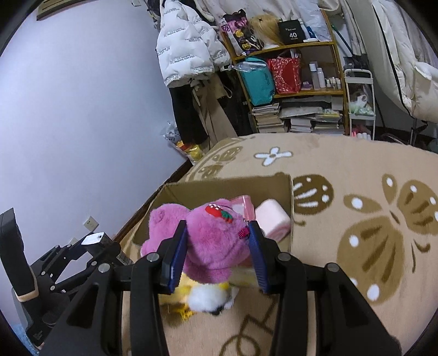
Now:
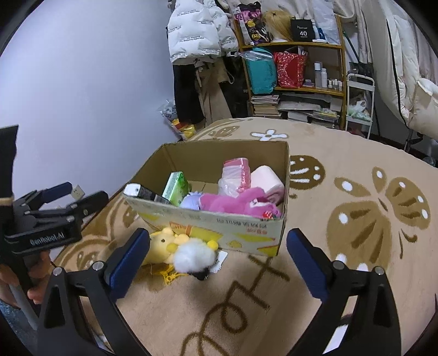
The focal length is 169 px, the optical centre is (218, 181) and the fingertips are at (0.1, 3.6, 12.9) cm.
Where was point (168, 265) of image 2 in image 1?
[184, 304]
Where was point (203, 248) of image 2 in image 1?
[215, 289]
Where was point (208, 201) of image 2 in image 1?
[216, 246]
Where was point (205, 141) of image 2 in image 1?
[208, 174]
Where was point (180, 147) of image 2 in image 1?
[182, 187]
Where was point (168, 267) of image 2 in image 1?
[184, 306]
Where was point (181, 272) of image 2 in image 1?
[196, 311]
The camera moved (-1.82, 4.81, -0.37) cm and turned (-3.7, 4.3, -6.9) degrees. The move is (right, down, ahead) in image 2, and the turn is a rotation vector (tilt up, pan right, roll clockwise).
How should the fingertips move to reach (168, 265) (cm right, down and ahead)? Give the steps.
Same point in image 1: (184, 304)
Lens distortion: too large to triangulate
Estimated depth ~ 23.2 cm
Right of the camera ~ -7.7 cm
Down from the camera ~ 13.1 cm
From the fingertips = (right, down, depth) - fingertips = (-7.7, 13.1, 23.2) - (0.1, 3.6, 12.9) = (-7.8, 9.5, 10.3) cm
Between the fingers? no
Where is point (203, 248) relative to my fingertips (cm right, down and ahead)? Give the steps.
Same point in image 1: (215, 289)
Lens distortion: too large to triangulate
Estimated depth ~ 22.2 cm
Right of the camera ~ -2.0 cm
Down from the camera ~ 9.2 cm
From the fingertips = (right, down, depth) - fingertips = (-2.0, 9.2, 22.2) - (0.1, 3.6, 12.9) = (-2.1, 5.6, 9.3) cm
Between the fingers? no
